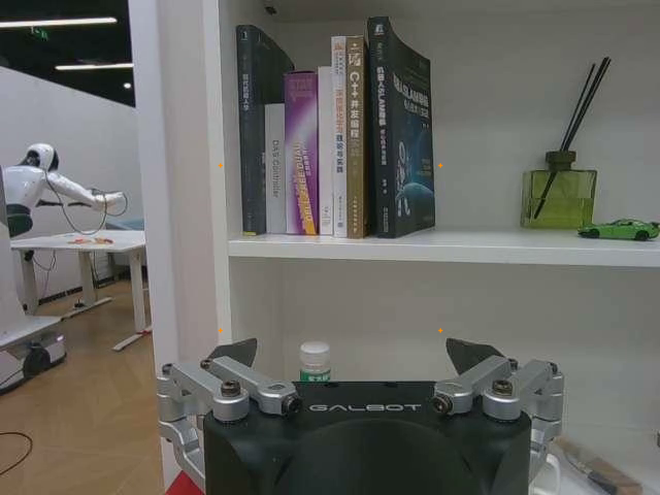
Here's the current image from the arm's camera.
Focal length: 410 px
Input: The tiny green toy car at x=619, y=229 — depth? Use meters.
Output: The camera is 0.48 metres from the tiny green toy car at x=619, y=229.
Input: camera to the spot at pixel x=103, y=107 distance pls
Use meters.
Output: It's about 4.32 metres away.
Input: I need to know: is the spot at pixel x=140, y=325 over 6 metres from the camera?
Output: No.
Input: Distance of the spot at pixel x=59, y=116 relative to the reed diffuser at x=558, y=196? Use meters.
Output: Straight line: 4.75 metres.
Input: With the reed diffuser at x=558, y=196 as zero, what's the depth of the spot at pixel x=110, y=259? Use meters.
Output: The spot at pixel x=110, y=259 sits 3.98 metres further back.
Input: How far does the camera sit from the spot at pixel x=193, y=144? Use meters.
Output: The spot at pixel x=193, y=144 sits about 0.72 metres away.
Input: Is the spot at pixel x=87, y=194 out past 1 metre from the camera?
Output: Yes.
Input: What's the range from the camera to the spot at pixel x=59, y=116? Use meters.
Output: The spot at pixel x=59, y=116 sits about 4.01 metres away.
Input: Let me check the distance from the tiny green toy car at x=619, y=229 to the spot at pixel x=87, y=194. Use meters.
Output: 2.53 metres or so.
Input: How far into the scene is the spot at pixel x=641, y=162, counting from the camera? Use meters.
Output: Its depth is about 0.61 metres.
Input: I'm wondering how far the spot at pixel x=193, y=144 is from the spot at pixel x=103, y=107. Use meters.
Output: My estimate is 4.44 metres.
